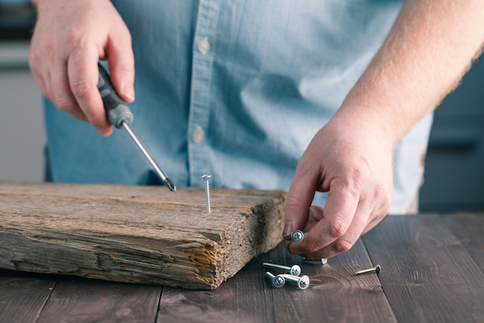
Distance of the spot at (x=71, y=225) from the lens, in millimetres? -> approx. 843 mm
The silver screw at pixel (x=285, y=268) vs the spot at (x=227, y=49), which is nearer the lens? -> the silver screw at pixel (x=285, y=268)
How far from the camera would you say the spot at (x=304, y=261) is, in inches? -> approx. 34.4 in
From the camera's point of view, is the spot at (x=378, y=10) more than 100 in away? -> no
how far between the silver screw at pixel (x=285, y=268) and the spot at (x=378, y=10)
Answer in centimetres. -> approx. 37.1 cm
